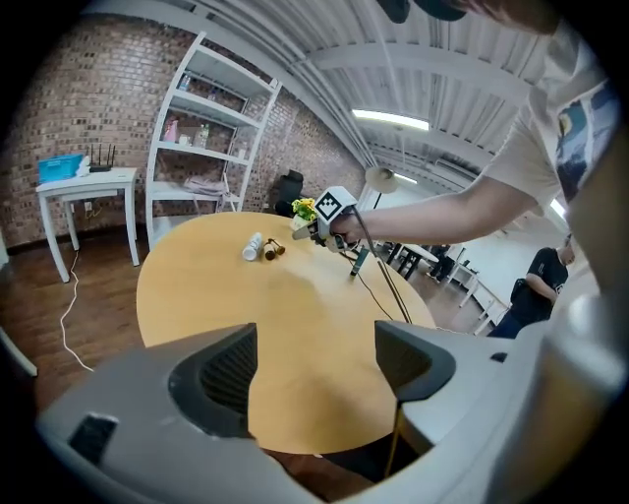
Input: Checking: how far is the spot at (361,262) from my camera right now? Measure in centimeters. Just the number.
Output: 52.8
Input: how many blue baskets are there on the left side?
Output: just one
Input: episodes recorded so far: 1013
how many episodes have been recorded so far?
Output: 1013 episodes
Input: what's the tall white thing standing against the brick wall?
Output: it's a white shelving unit with a few things on its shelves.
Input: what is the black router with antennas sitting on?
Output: a small white table
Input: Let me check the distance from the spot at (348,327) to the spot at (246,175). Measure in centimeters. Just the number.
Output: 175.9
